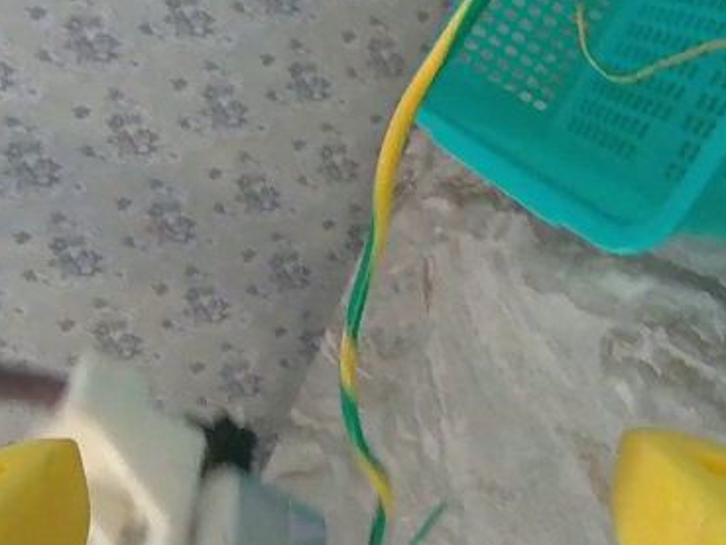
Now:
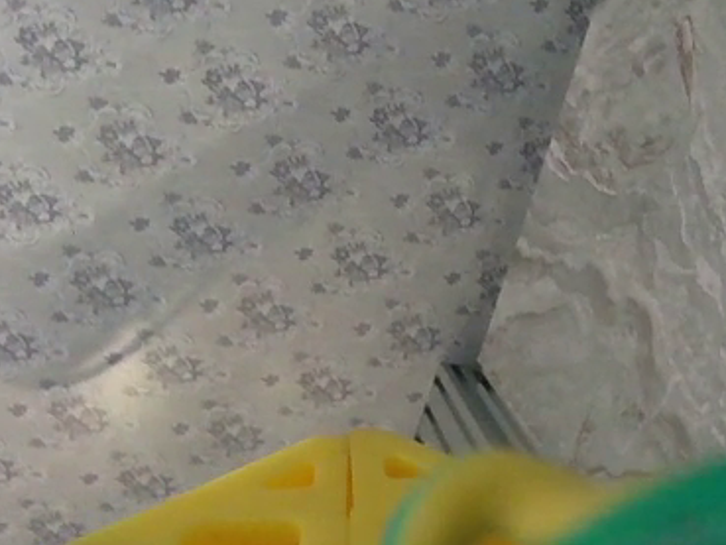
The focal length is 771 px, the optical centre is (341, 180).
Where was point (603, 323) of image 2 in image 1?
[353, 479]
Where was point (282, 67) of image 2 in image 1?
[119, 244]
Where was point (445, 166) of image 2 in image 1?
[239, 342]
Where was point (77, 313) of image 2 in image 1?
out of view
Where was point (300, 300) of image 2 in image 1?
hidden
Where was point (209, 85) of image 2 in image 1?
[54, 250]
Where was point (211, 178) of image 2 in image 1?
[38, 330]
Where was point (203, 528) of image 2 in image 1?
on the gripper
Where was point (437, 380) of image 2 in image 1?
hidden
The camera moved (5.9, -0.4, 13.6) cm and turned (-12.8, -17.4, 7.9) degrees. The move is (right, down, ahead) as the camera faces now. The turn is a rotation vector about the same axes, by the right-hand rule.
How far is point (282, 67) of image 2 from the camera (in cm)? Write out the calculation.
Same point in image 1: (119, 244)
Lens distortion: small
Without the rotation = (119, 244) rotated by (12.8, 17.4, -7.9) degrees = (358, 84)
Disparity in x = 358 - 282 = 76 px
Pixels from centre = 358 - 341 = 17 px
Depth = (focal length * move right - pixels from centre * move ahead) / disparity = (771 * 5.9 - 17 * 13.6) / 76 = (4548.9 - 231.2) / 76 = 4317.7 / 76 = 56.8 cm
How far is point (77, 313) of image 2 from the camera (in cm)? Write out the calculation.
Same point in image 1: out of view, so can't triangulate
Depth by eye: about 59.3 cm
